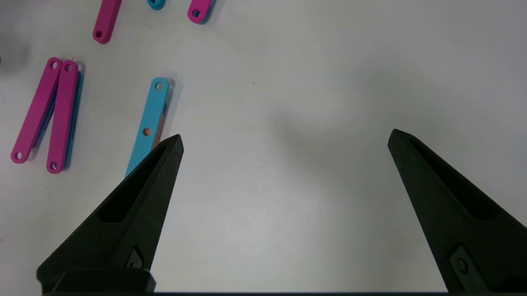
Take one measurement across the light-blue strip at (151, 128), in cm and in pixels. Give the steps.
Physical size ≈ 2.3 cm
Edge pixels: (139, 125), (161, 131)
Size in pixels = √((161 - 139)² + (131 - 125)²) = 23 px
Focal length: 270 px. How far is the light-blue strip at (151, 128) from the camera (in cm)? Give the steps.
Depth = focal length × physical size / size in pixels = 270 × 2.3 / 23 = 27.0 cm
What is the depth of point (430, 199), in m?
0.092
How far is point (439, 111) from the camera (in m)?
0.249
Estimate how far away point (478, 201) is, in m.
0.079
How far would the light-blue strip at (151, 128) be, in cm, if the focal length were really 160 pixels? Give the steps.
Depth = focal length × physical size / size in pixels = 160 × 2.3 / 23 = 16.0 cm
